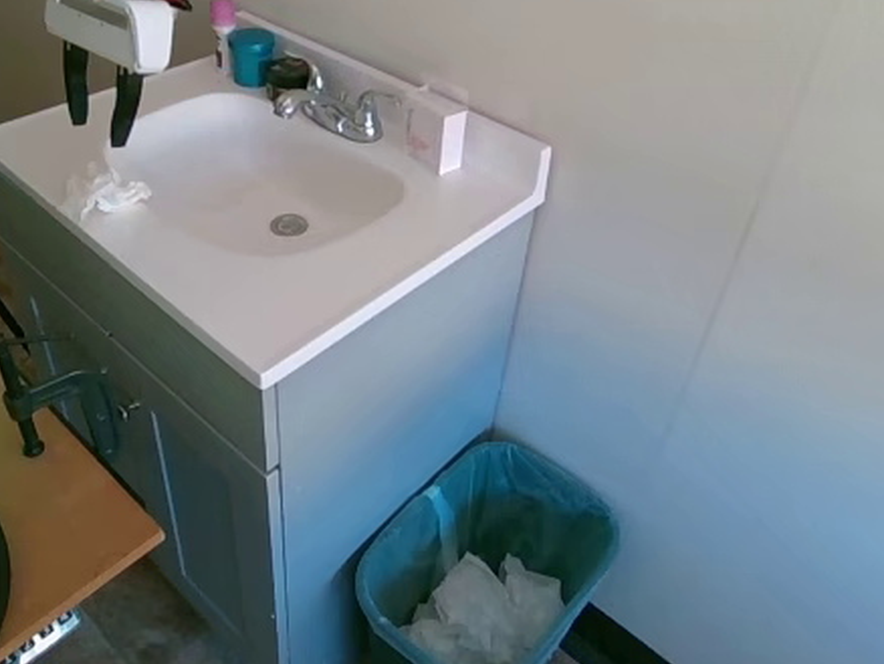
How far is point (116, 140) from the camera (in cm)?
88.6
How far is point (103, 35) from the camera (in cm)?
84.9
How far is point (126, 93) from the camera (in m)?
0.862
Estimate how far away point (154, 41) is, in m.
0.817
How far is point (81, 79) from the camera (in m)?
0.924
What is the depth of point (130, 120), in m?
0.885
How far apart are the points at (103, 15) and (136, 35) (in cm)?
7.1
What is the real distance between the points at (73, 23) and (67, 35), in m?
0.020
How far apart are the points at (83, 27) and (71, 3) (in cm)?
3.8
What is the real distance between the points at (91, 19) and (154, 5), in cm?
9.3
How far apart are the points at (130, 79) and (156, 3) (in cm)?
9.1
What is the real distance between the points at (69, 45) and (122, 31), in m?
0.121
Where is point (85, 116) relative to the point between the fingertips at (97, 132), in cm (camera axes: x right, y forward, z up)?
-2.3, 2.5, 2.2
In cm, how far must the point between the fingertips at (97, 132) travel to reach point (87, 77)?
6.8
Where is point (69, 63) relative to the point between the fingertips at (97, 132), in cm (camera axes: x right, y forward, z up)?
-3.2, -0.4, 7.9
